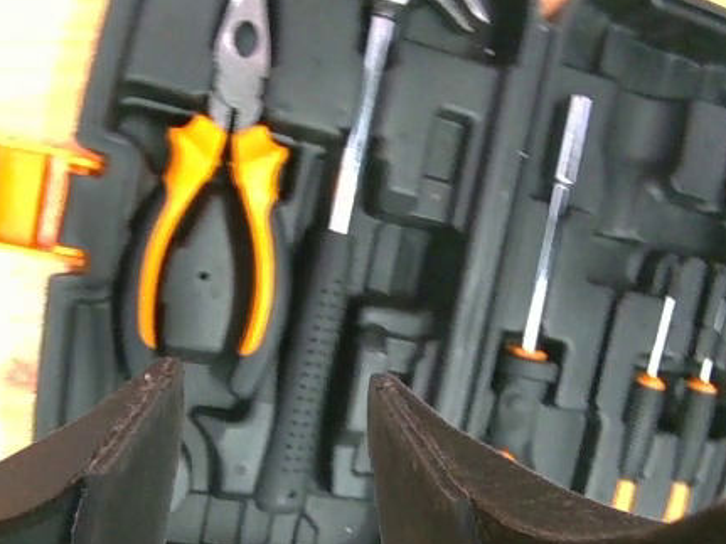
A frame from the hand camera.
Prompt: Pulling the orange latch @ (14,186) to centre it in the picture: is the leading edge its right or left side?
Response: right

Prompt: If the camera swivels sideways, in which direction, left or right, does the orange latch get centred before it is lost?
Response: left

